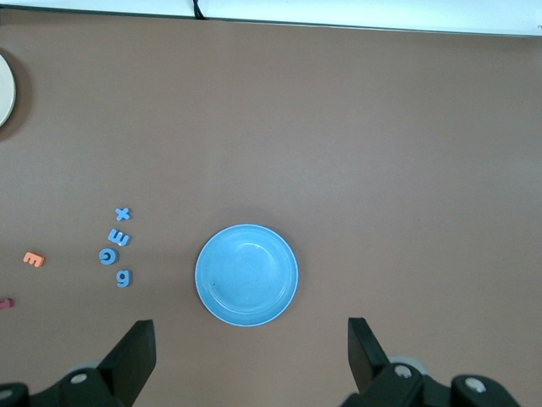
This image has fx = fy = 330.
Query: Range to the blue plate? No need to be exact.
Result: 650 millimetres
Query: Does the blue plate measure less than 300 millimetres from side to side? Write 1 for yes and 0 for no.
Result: 1
